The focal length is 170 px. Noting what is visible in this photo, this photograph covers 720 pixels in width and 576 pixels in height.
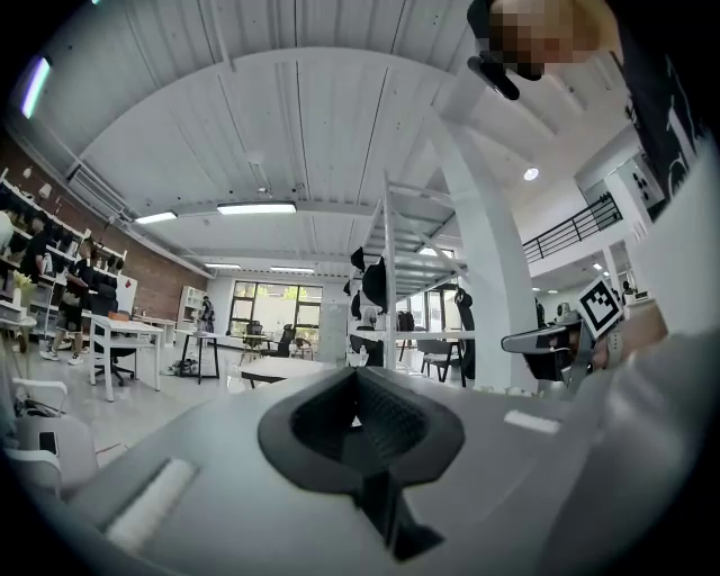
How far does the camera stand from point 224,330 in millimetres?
4180

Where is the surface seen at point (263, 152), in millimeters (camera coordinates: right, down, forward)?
(-1068, -1569, 1565)

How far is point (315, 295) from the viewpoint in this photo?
468.3 cm

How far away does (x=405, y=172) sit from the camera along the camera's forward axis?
177.3cm

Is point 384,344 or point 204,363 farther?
point 204,363

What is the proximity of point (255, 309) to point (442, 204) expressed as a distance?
15.854ft

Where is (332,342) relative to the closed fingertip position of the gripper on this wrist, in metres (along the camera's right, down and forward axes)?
(-0.627, 1.587, 4.535)

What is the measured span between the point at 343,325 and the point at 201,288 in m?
4.521

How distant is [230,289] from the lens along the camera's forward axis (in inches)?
173.15

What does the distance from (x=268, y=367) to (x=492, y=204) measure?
1.978m

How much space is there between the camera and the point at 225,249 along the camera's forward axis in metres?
3.823

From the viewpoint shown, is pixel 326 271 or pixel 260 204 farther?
pixel 326 271

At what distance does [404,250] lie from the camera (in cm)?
174.7

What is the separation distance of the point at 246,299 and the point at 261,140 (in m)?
4.108

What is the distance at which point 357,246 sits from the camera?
12.661ft

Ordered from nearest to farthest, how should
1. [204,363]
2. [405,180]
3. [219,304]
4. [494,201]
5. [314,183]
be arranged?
[494,201]
[405,180]
[314,183]
[204,363]
[219,304]

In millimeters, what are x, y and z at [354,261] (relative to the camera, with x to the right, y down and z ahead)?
(6, -219, 1576)

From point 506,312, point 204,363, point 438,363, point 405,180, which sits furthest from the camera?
point 204,363

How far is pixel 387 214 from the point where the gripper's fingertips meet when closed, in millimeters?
906

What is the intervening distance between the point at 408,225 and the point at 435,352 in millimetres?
1265

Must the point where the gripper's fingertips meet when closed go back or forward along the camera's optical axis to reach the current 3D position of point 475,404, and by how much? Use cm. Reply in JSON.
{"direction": "back", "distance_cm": 5.9}

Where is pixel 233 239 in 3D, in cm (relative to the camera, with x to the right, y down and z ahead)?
(-280.3, -106.5, 339.3)

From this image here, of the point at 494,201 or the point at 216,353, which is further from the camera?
the point at 216,353

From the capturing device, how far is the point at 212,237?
10.663ft

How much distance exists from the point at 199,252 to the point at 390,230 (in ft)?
17.215

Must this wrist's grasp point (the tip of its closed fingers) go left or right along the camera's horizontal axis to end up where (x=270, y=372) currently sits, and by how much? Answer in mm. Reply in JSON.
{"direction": "left", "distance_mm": 667}

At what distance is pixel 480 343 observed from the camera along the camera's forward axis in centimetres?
68.1
